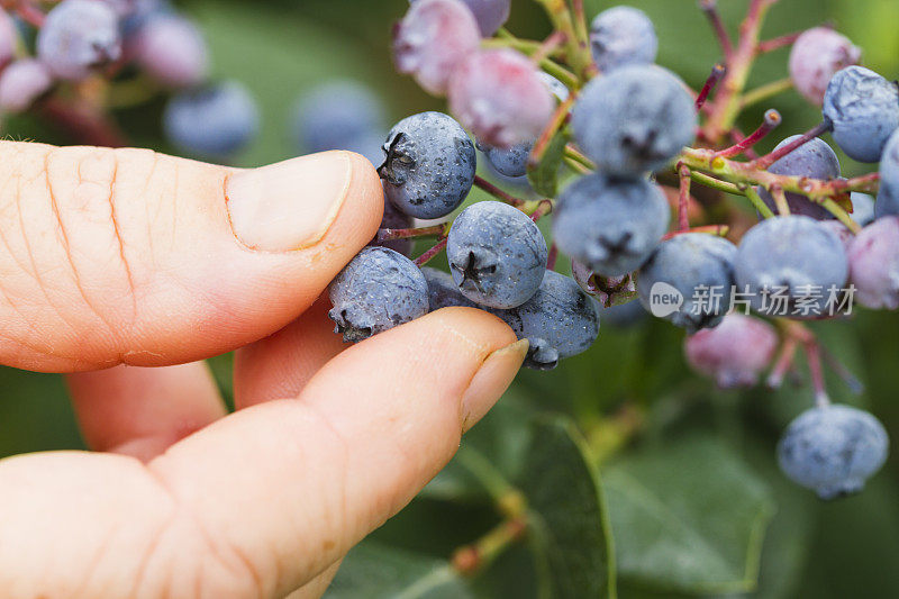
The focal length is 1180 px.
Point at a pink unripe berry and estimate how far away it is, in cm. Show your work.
Pixel: (500, 98)
Opposite edges: (456, 69), (544, 126)
Span in the image = sqrt((544 - 456)^2 + (126 - 69)^2) = 105 px
Real span ≈ 1.1 cm
Distance from the camera = focal length * real span / span in the image = 1180 * 1.1 / 105 = 12.4 cm
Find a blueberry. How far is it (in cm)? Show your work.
Pixel: (634, 119)
Opposite edges: (574, 135), (692, 103)
Span in the image = sqrt((692 - 574)^2 + (135 - 103)^2) = 122 px
Real span ≈ 1.3 cm
Distance from the camera = focal length * real span / span in the image = 1180 * 1.3 / 122 = 12.6 cm
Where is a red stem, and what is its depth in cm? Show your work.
Pixel: (790, 146)
Opposite edges: (750, 168), (832, 124)
Span in the image = sqrt((832 - 750)^2 + (168 - 124)^2) = 93 px
Real span ≈ 1.1 cm
Distance from the camera = focal length * real span / span in the image = 1180 * 1.1 / 93 = 14.0 cm
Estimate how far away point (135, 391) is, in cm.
19.5
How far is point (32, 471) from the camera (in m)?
0.139
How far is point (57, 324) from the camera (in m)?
0.153
